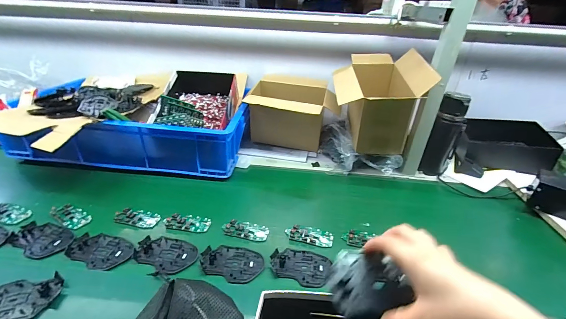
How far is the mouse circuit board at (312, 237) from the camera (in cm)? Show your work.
Opposite edges: (285, 229), (333, 241)
Actual size ≈ 10.6 cm
Size in pixels = √((333 - 285)² + (241 - 229)²) = 49 px
Focal length ≈ 280 px
Depth = focal length · actual size / size in pixels = 280 · 10.6 / 49 = 60.6 cm
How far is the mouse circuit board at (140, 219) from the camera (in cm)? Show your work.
Opposite edges: (115, 214), (158, 222)
Actual size ≈ 9.6 cm
Size in pixels = √((158 - 115)² + (222 - 214)²) = 44 px
Depth = focal length · actual size / size in pixels = 280 · 9.6 / 44 = 61.1 cm
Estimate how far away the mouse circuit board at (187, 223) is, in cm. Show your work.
Opposite edges: (163, 219), (210, 226)
Actual size ≈ 10.2 cm
Size in pixels = √((210 - 163)² + (226 - 219)²) = 48 px
Depth = focal length · actual size / size in pixels = 280 · 10.2 / 48 = 59.5 cm
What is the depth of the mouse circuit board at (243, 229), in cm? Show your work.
Opposite edges: (223, 225), (268, 235)
Actual size ≈ 9.8 cm
Size in pixels = √((268 - 223)² + (235 - 225)²) = 46 px
Depth = focal length · actual size / size in pixels = 280 · 9.8 / 46 = 59.7 cm
